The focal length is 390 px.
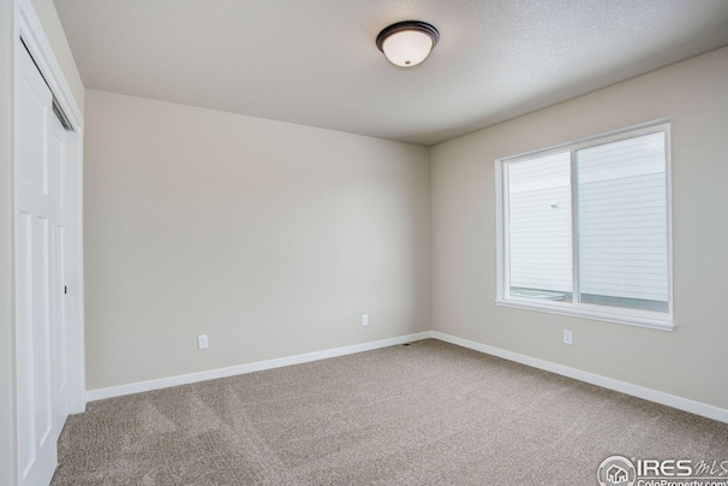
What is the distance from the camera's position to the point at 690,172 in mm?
2798

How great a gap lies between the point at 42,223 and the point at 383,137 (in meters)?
3.53

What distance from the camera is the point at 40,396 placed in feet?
5.98

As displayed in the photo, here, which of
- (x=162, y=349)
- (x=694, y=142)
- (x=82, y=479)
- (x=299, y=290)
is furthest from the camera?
(x=299, y=290)

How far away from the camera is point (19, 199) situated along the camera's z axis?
150 centimetres

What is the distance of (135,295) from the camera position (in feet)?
10.6

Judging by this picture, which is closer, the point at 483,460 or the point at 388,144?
the point at 483,460

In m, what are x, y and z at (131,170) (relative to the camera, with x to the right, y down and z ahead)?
(-1.96, -0.61, 3.25)

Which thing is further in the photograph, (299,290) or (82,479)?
(299,290)

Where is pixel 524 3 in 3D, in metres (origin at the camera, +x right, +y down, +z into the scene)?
(0.86, -1.29, 2.11)

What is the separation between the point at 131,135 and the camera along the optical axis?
3.25m

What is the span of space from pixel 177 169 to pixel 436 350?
10.8 ft

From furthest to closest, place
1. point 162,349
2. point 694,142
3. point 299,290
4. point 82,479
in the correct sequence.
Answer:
point 299,290
point 162,349
point 694,142
point 82,479

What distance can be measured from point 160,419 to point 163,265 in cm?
127

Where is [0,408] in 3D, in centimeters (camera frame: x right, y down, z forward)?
(-119, 54, 126)

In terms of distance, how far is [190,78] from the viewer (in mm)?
2951

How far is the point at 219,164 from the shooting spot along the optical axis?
363cm

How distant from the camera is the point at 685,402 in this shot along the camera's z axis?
278 cm

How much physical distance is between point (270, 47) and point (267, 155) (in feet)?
4.87

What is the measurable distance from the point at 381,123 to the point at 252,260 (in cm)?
194

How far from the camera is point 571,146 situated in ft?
11.8

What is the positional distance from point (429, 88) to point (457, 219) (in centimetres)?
188

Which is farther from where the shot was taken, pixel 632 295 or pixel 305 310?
pixel 305 310
